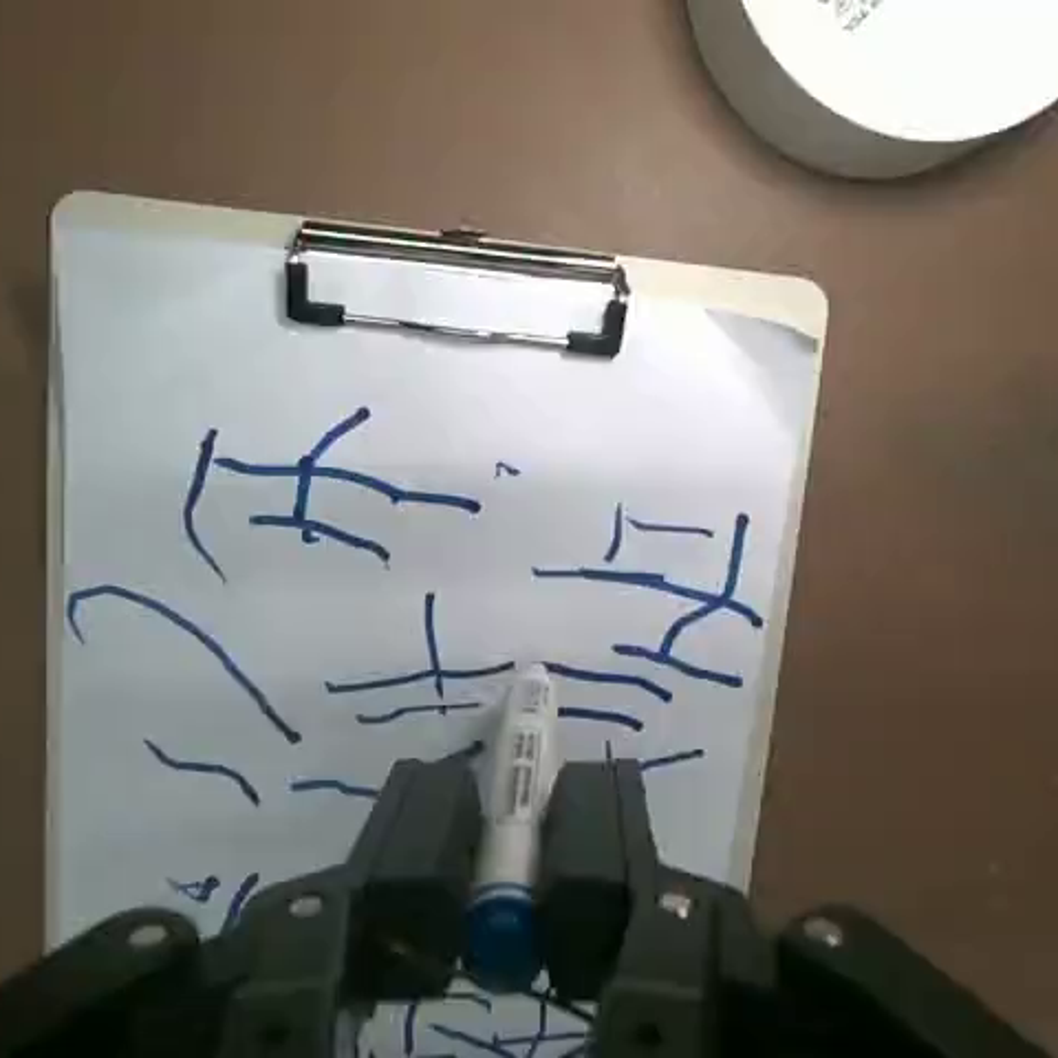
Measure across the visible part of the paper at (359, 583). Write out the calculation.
Real span ≈ 21.7 cm
Opposite edges: (62, 581), (787, 588)
Apparent span = √((787 − 62)² + (588 − 581)²) = 725 px
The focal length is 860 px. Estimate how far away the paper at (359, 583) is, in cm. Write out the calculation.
Depth = focal length × real span / apparent span = 860 × 21.7 / 725 = 25.7 cm
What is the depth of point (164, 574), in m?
0.25
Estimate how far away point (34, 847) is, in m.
0.26
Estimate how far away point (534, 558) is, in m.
0.26
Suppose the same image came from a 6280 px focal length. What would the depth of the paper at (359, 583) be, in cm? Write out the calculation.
Depth = focal length × real span / apparent span = 6280 × 21.7 / 725 = 188.0 cm
